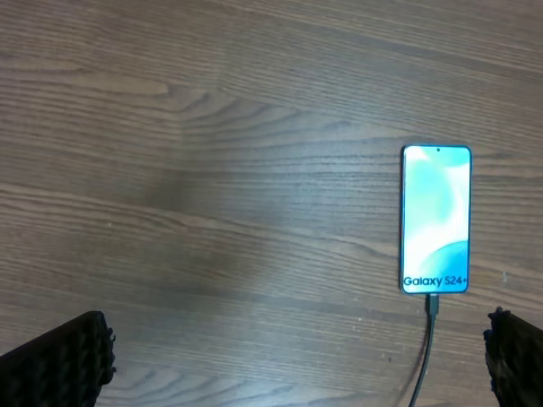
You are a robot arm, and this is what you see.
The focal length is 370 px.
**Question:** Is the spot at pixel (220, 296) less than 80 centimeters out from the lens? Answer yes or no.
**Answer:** yes

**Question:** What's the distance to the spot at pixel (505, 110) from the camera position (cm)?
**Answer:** 38.9

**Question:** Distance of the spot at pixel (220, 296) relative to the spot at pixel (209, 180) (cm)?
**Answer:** 11.9

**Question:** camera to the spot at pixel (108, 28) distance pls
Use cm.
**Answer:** 36.3

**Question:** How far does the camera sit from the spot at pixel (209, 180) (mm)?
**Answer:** 373

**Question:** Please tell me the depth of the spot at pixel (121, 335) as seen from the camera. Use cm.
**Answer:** 37.2

